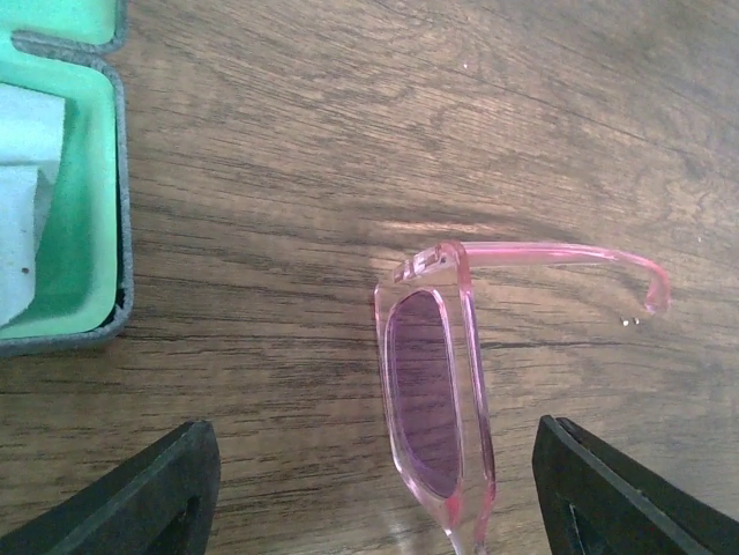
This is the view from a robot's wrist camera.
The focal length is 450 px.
(1) Nearer to camera: the surface at (381, 429), or the surface at (101, 420)?
Solution: surface at (101, 420)
(2) Camera-to-surface at (628, 84) range (centimetres)?
Solution: 25
(3) Where along the depth axis is the surface at (61, 116), counting from the camera (centimetres)?
Solution: 10
(4) Find the depth of the surface at (157, 206). Use centimetres.
Solution: 12
(5) Distance of the surface at (424, 456) from camera < 10 cm?
Solution: No
